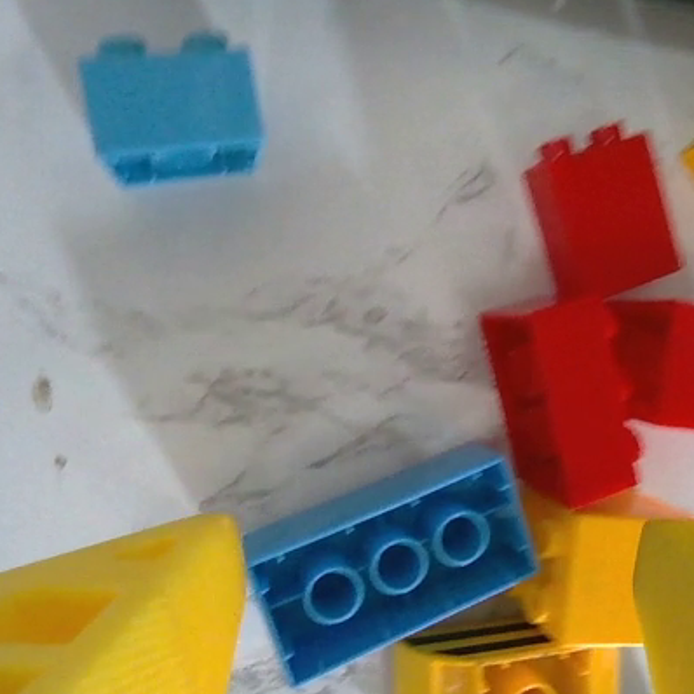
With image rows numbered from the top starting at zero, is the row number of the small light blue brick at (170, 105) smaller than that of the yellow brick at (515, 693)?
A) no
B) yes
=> B)
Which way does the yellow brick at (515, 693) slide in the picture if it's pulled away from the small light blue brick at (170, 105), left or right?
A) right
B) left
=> A)
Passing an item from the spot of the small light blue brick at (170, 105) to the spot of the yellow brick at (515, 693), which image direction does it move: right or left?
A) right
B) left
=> A)
